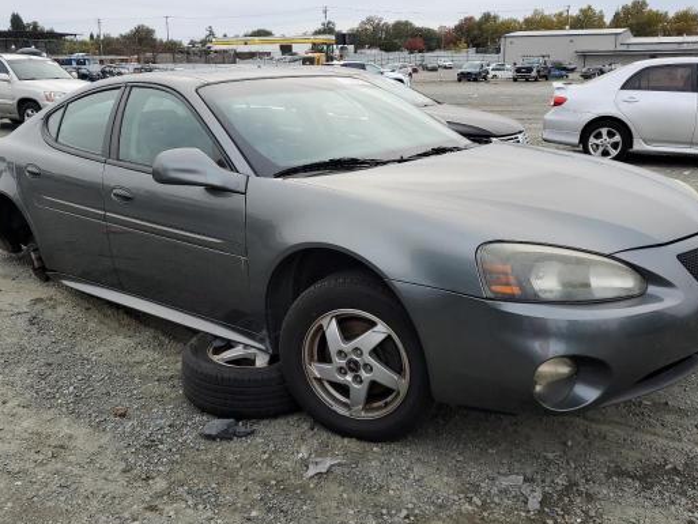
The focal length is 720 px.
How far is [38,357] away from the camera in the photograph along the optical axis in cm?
399

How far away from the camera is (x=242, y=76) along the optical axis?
12.7ft

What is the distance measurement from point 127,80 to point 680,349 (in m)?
3.18

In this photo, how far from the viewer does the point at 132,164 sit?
150 inches

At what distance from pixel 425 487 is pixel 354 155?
1.57m

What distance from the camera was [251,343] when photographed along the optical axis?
3.35 metres

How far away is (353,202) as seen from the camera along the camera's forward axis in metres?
2.90

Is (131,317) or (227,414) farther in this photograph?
(131,317)

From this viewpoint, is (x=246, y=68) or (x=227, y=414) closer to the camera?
(x=227, y=414)

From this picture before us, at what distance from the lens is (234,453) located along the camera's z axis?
3002 mm

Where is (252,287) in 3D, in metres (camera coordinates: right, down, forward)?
(-0.43, 0.11, 3.20)

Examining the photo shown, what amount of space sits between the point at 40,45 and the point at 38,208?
81008mm

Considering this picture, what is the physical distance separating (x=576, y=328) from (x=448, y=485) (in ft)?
2.62

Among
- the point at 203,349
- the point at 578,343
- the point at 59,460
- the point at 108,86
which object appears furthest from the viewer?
the point at 108,86

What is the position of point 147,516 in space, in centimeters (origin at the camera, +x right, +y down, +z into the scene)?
(-73, 92, 261)

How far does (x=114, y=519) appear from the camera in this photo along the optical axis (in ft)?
8.53

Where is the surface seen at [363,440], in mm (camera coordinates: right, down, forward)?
(63, 745, 3005)

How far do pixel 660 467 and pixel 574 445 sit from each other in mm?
335

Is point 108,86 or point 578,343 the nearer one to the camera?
point 578,343

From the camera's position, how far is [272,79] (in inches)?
155

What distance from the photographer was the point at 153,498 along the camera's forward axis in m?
2.71

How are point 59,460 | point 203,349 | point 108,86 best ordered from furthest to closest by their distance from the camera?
point 108,86, point 203,349, point 59,460

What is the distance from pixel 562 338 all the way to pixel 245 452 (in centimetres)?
140
